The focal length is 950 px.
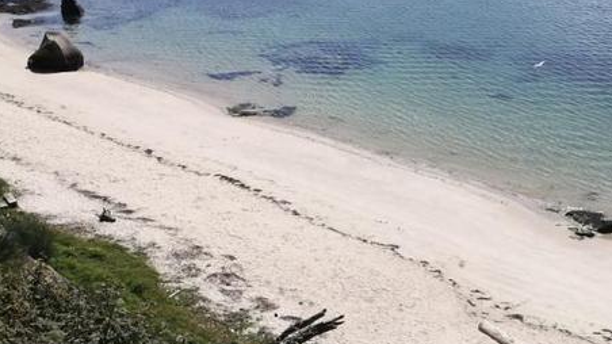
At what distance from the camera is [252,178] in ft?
78.4

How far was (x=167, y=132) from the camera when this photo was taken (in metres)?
27.9

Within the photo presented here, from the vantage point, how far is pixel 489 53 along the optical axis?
37240 millimetres

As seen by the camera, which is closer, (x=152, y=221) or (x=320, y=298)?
(x=320, y=298)

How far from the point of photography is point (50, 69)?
116 feet

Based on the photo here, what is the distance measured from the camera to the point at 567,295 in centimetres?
1766

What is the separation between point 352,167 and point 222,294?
9424 mm

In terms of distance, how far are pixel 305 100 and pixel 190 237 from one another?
13544 mm

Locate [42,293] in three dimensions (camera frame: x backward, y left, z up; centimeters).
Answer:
(-1139, 307, -142)

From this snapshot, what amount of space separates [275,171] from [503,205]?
5897 millimetres

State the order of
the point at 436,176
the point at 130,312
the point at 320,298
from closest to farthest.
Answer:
the point at 130,312 < the point at 320,298 < the point at 436,176

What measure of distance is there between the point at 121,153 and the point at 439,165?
8.45 m

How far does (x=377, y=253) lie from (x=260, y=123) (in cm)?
1111

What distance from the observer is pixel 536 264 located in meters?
19.2

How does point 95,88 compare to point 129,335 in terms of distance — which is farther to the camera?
point 95,88

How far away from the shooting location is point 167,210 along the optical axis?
67.6 ft

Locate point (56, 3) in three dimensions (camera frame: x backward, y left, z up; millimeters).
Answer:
(-50352, 12975, 8795)

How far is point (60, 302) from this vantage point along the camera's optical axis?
36.3 feet

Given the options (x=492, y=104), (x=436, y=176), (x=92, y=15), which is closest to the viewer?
(x=436, y=176)

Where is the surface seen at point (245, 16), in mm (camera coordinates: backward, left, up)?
(-46389, 2912, 7548)

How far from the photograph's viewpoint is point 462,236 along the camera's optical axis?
20.6 meters

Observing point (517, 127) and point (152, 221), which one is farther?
point (517, 127)

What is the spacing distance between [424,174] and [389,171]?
0.94 meters
